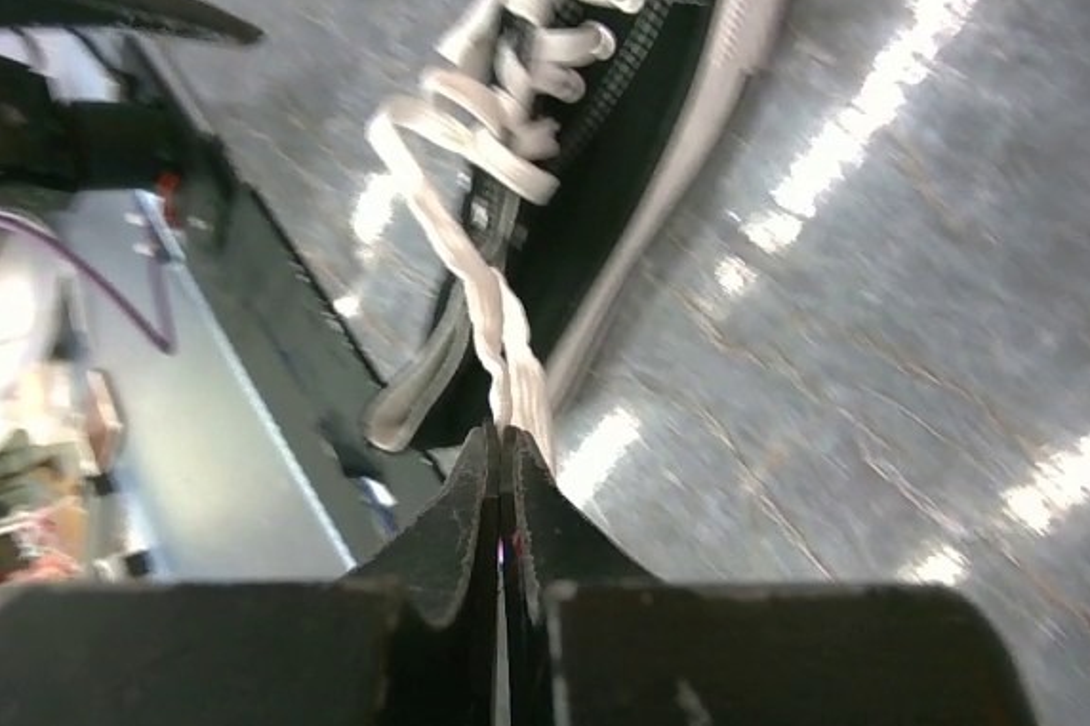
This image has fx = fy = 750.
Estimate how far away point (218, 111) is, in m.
0.49
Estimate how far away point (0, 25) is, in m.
0.19
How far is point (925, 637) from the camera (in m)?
0.03
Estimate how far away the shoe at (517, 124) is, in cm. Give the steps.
Real span ~ 8.6 cm
Edge pixels: (427, 73), (669, 211)
Span in the image = sqrt((669 - 427)**2 + (211 - 73)**2) = 279 px
Distance = focal length * real span / span in the image = 750 * 8.6 / 279 = 23.1 cm
